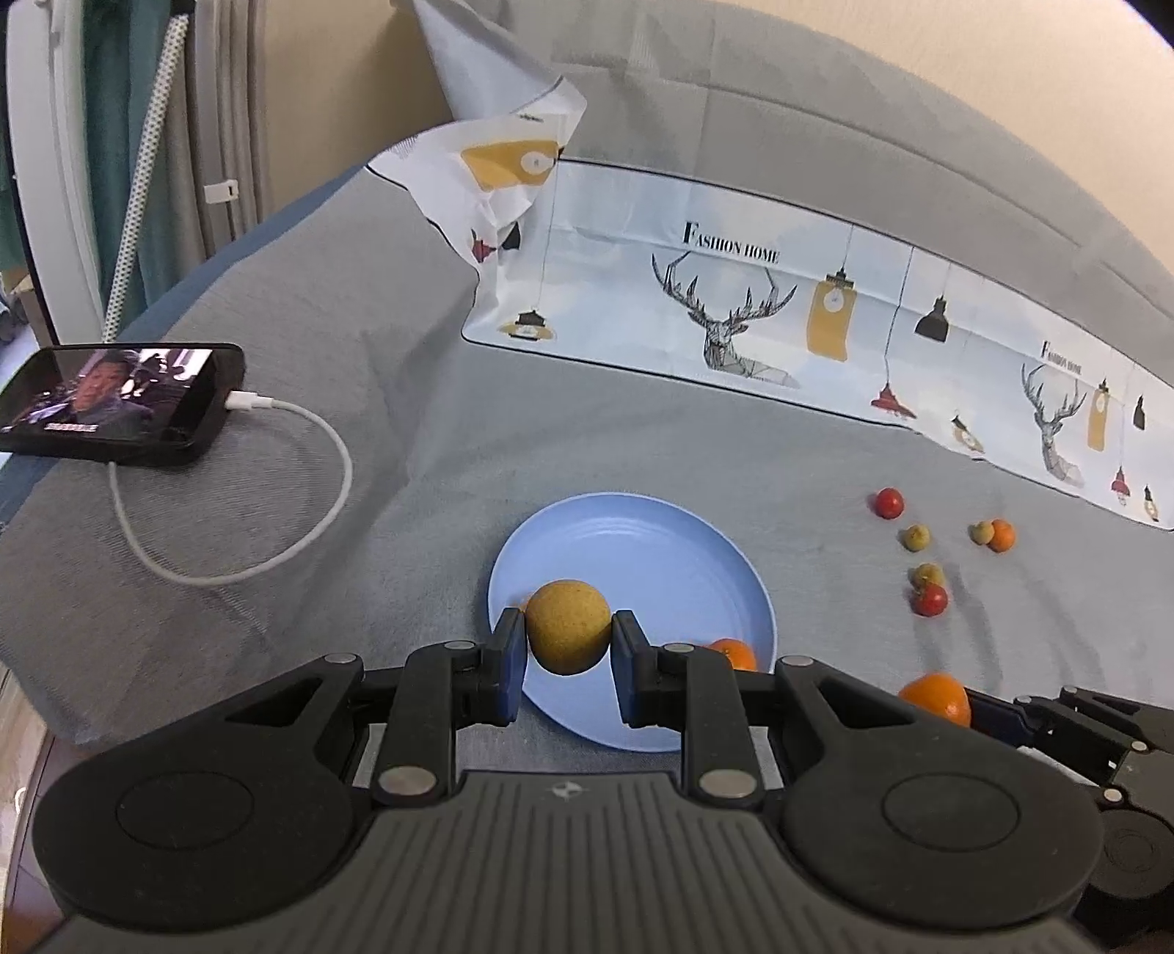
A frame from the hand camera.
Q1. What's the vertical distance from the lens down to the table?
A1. 32.9 centimetres.

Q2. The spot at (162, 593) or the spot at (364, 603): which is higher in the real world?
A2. The spot at (162, 593).

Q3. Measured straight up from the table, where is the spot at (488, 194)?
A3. 13.6 centimetres.

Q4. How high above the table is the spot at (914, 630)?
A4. 0.0 centimetres.

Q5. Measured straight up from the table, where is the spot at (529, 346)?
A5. 0.0 centimetres.

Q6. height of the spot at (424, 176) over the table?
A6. 17.2 centimetres.

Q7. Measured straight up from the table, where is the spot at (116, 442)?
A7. 18.2 centimetres.

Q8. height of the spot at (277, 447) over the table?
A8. 14.7 centimetres.

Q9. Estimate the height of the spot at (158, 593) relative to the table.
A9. 15.6 centimetres.

